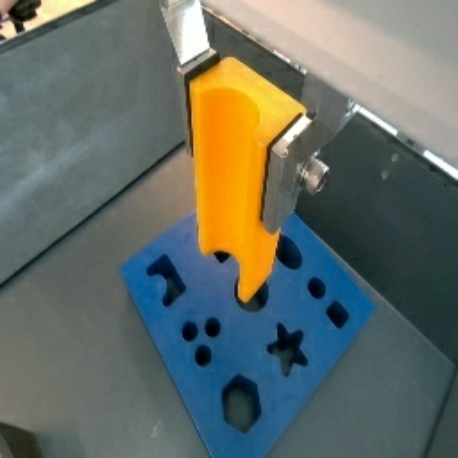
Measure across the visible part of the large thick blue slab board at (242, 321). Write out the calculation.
Real size ≈ 23.0 cm
Endpoints: (173, 377), (330, 253)
Apparent size = √((330 - 173)² + (377 - 253)²) = 200 px
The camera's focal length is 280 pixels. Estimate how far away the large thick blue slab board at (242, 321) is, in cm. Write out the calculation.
Depth = focal length × real size / apparent size = 280 × 23.0 / 200 = 32.2 cm
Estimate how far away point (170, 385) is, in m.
0.342
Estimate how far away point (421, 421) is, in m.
0.330
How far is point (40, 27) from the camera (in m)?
0.421
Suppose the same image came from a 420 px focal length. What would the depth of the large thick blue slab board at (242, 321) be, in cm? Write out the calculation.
Depth = focal length × real size / apparent size = 420 × 23.0 / 200 = 48.3 cm
